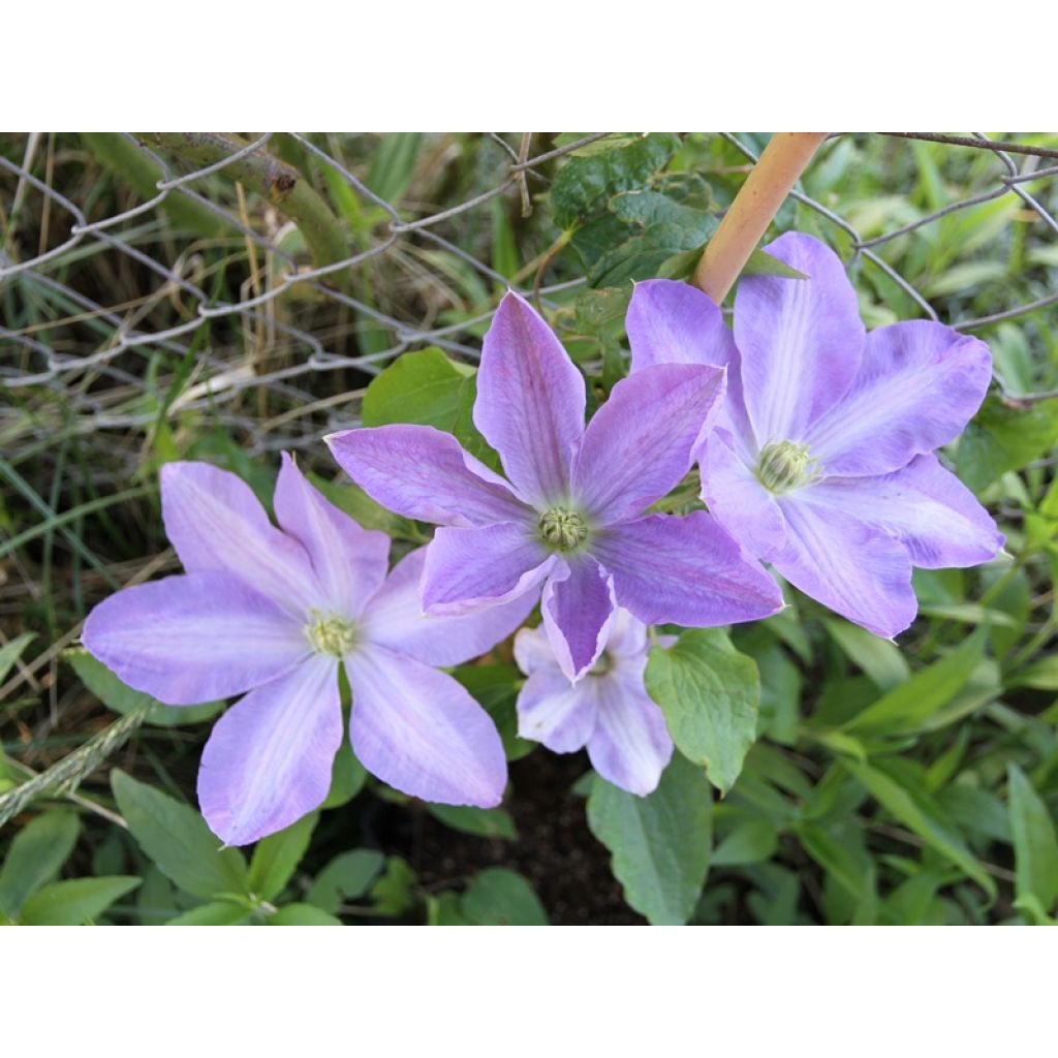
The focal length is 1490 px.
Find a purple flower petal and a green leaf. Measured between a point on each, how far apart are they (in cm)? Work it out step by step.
Purple flower petal: at (193, 636), depth ~ 46.3 cm
Green leaf: at (658, 840), depth ~ 52.0 cm
Difference across the image ~ 16.7 cm
Depth difference = 52.0 - 46.3 = 5.7 cm
Total distance = sqrt(difference across the image**2 + depth difference**2) = sqrt(16.7**2 + 5.7**2) = 17.6 cm
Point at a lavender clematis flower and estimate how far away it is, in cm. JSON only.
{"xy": [301, 652], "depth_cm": 47.7}
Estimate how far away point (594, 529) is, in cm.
42.6
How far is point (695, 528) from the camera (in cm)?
40.1
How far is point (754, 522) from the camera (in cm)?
41.2
